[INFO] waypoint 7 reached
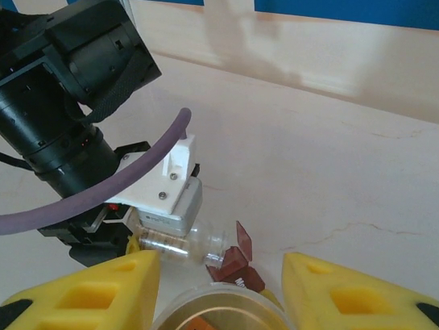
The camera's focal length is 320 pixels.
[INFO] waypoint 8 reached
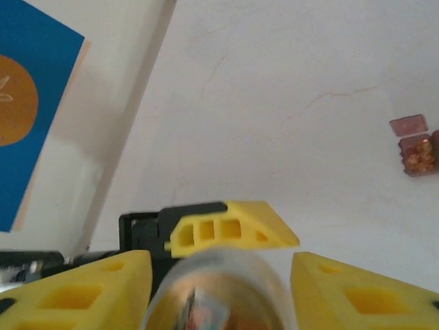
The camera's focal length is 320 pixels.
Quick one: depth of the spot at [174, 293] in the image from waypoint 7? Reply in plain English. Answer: Depth: 32.5 centimetres.
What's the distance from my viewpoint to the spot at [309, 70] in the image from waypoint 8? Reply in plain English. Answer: Maybe 43.2 centimetres.
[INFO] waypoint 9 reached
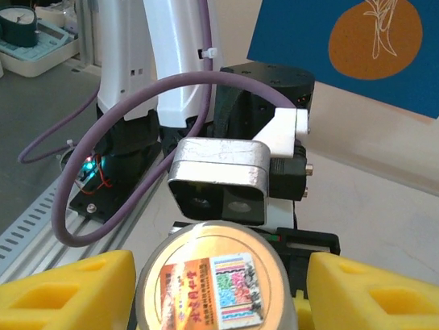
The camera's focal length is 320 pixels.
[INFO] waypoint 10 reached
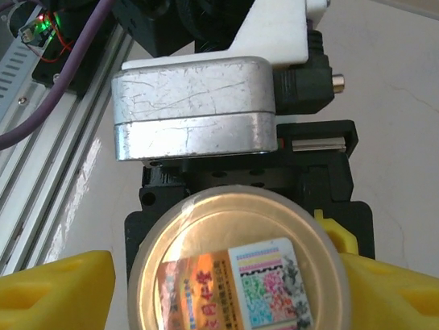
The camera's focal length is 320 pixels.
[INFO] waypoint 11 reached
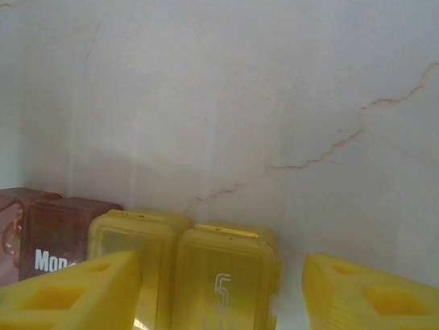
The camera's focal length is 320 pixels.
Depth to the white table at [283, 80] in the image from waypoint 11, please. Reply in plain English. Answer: Estimated at 10.4 centimetres.
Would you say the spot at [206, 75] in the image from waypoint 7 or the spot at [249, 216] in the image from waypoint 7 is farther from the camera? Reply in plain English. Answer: The spot at [206, 75] in the image from waypoint 7.
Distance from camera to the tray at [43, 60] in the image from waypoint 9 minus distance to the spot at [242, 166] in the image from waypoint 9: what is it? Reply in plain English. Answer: 55.9 centimetres behind.
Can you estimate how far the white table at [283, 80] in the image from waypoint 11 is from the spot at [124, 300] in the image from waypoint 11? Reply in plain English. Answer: Roughly 8.0 centimetres in a straight line.
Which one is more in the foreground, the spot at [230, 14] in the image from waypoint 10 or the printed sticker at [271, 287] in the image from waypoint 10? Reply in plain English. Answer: The printed sticker at [271, 287] in the image from waypoint 10, it seems.
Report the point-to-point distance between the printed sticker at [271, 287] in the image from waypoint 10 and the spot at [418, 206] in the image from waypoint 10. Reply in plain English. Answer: About 44.0 centimetres apart.
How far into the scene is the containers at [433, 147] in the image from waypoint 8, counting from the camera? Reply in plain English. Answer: Close to 29.8 centimetres.
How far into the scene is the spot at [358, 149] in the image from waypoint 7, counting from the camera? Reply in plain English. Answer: 44.8 centimetres.
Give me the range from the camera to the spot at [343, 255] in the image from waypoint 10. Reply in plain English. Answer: About 8.9 centimetres from the camera.
